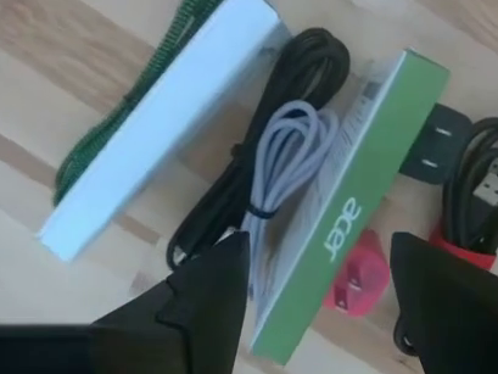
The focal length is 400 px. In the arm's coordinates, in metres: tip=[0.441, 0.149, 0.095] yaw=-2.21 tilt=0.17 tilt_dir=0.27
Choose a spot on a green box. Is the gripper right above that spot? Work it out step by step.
Green box: at (353, 206)
Going straight down, the gripper lands at: (325, 219)
Gap right in the picture ≈ 0.008 m
Gap up in the picture ≈ 0.005 m
Picture right, in the arm's axes = (cos(yaw), sin(yaw)) = (cos(-2.21), sin(-2.21)) = (-0.597, -0.803)
Picture up, in the arm's axes = (-sin(yaw), cos(yaw)) = (0.803, -0.597)
Move = gap right × picture right + gap up × picture up = 0.008 × (-0.597, -0.803) + 0.005 × (0.803, -0.597) = (-0.001, -0.009) m
New position = tip + move = (0.441, 0.149) + (-0.001, -0.009) = (0.440, 0.140) m
Length of the move = √((-0.001)² + (-0.009)²) = 0.009 m
Lined up (within 0.02 m)? 0.009 < 0.02, so yes
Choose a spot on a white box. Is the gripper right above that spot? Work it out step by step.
White box: at (164, 124)
Going straight down, the gripper lands at: (325, 219)
Gap right in the picture ≈ -0.054 m
Gap up in the picture ≈ 0.029 m
Picture right, in the arm's axes = (cos(yaw), sin(yaw)) = (cos(-2.21), sin(-2.21)) = (-0.597, -0.803)
Picture up, in the arm's axes = (-sin(yaw), cos(yaw)) = (0.803, -0.597)
Move = gap right × picture right + gap up × picture up = -0.054 × (-0.597, -0.803) + 0.029 × (0.803, -0.597) = (0.056, 0.026) m
New position = tip + move = (0.441, 0.149) + (0.056, 0.026) = (0.497, 0.175) m
Length of the move = √(0.056² + 0.026²) = 0.062 m
Lined up (within 0.02 m)? 0.062 ≥ 0.02, so no
